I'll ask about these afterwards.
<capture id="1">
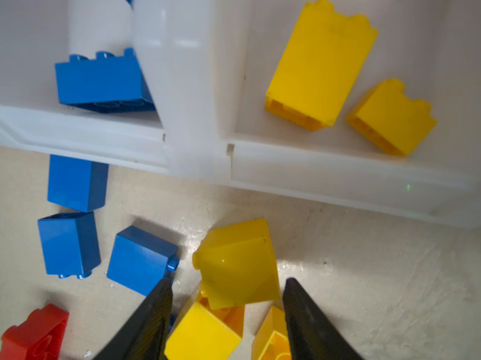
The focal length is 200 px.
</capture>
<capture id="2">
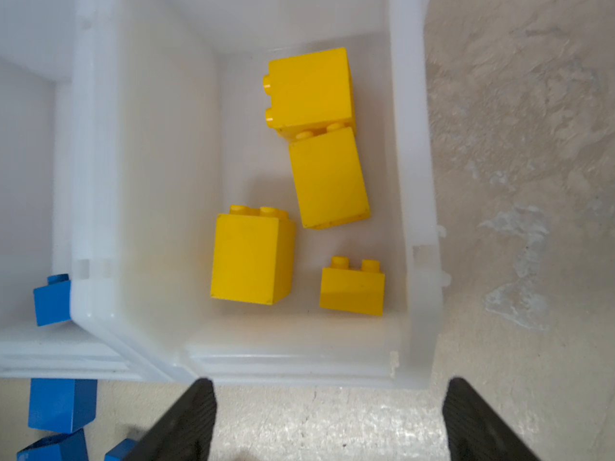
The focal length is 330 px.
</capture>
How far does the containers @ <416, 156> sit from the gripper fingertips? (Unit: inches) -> 2.9 inches
